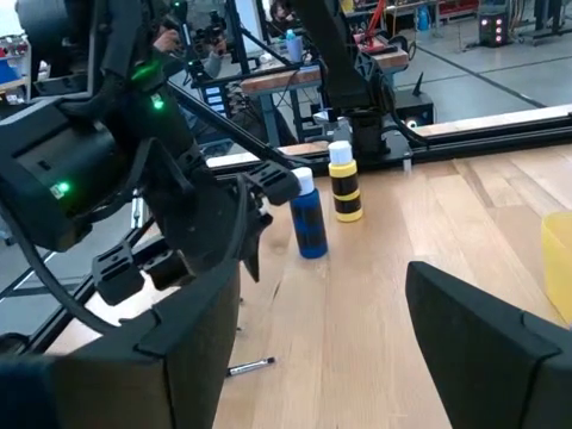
Input: Answer with one object name: which is farther from the gripper's fingertips, the white cap at (339, 148) or the blue bottle at (305, 206)?
Output: white cap
Input: gripper needs to line up with the small yellow bottle at (347, 196). which way should it move sideways, left or right?
Output: right
Input: i'm wondering: would 810 mm forward take the fingertips past the small yellow bottle at (347, 196)?
Output: yep
